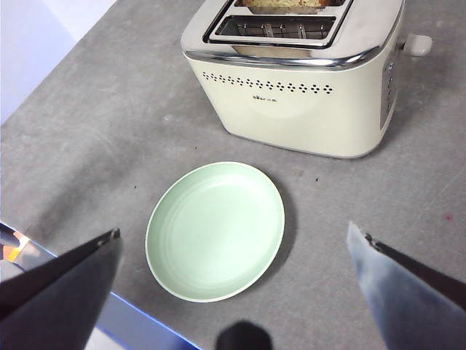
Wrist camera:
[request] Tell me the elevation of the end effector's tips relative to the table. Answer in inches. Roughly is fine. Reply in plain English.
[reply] To bring its tips level with the table, the hand must descend 11 inches.
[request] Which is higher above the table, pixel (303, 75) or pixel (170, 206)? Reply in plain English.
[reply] The one that's higher is pixel (303, 75).
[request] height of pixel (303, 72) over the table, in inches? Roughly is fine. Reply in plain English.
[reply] Pixel (303, 72) is 7 inches above the table.
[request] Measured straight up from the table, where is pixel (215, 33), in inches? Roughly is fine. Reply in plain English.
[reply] Measured up from the table, pixel (215, 33) is at 7 inches.
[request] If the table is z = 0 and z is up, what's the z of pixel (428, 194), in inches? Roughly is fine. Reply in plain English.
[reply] Pixel (428, 194) is 0 inches above the table.
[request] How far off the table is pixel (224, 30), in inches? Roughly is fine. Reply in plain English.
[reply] Pixel (224, 30) is 7 inches above the table.
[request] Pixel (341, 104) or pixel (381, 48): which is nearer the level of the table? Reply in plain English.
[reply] Of pixel (341, 104) and pixel (381, 48), pixel (341, 104) is lower.
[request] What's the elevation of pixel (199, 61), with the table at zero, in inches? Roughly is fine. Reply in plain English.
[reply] Pixel (199, 61) is 7 inches above the table.
